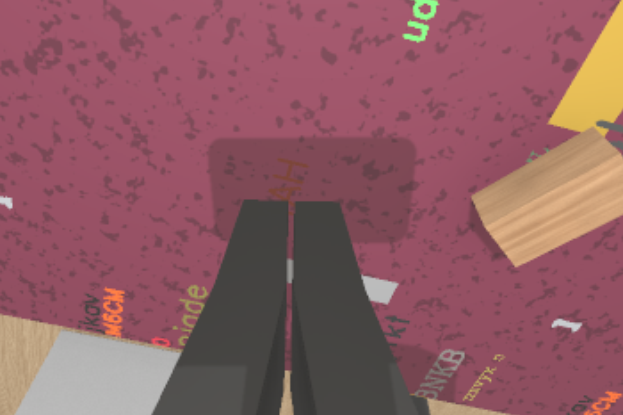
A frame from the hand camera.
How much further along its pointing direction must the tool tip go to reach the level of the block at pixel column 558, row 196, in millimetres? about 95 millimetres
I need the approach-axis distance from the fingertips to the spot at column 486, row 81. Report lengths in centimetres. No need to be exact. about 12 centimetres
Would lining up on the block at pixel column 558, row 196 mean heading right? yes
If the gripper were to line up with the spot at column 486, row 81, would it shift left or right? right
